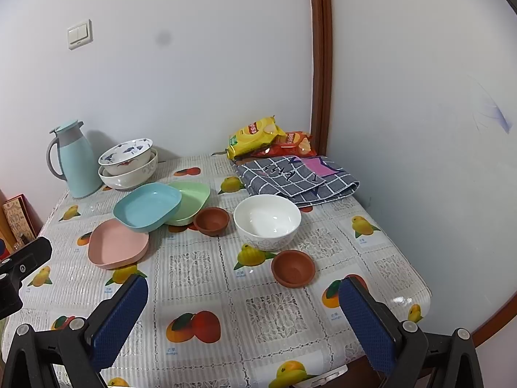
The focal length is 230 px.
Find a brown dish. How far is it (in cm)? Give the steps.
Location: (292, 267)
Edge pixels: (288, 249), (298, 287)
Span in pixels = sqrt((298 - 288)**2 + (287 - 249)**2) = 39 px
Actual span ~ 6.5 cm
Depth = focal length * actual span / span in pixels = 230 * 6.5 / 39 = 38.3 cm
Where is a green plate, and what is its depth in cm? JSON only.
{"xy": [195, 193], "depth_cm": 55.6}
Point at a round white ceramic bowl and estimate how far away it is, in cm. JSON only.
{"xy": [138, 155], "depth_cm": 55.2}
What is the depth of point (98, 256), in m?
0.393
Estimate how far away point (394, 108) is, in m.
0.435
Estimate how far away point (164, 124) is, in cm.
67.9
